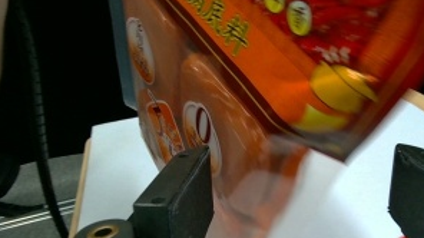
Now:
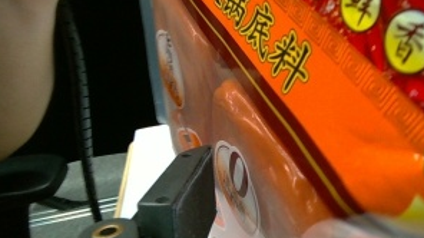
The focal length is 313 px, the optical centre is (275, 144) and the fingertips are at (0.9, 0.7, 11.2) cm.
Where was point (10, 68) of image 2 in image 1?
out of view
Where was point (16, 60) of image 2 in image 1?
out of view
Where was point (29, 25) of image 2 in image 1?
out of view
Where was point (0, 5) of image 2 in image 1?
out of view
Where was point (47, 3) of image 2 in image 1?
out of view
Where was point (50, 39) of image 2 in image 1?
[3, 24]
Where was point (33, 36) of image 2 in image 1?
out of view
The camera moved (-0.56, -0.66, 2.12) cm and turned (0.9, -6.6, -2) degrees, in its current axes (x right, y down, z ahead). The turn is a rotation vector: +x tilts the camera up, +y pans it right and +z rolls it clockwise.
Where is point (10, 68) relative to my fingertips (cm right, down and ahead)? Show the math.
Match in image 1: out of view, so can't triangulate
Depth ≈ 23.6 cm
Right of the camera ≈ -20.3 cm
Down from the camera ≈ -5.9 cm
From the fingertips = (right, down, depth) − fingertips = (-20.3, -5.9, 23.6) − (0.9, 0.7, 11.2) = (-21.2, -6.6, 12.4) cm
Between the fingers? no
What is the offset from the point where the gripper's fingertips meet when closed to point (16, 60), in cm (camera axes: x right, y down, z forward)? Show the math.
Match in image 1: out of view, so can't triangulate
Depth ≈ 23.2 cm
Right of the camera ≈ -19.5 cm
Down from the camera ≈ -6.3 cm
From the fingertips = (right, down, depth) − fingertips = (-19.5, -6.3, 23.2) − (0.9, 0.7, 11.2) = (-20.4, -7.0, 12.0) cm
Between the fingers? no
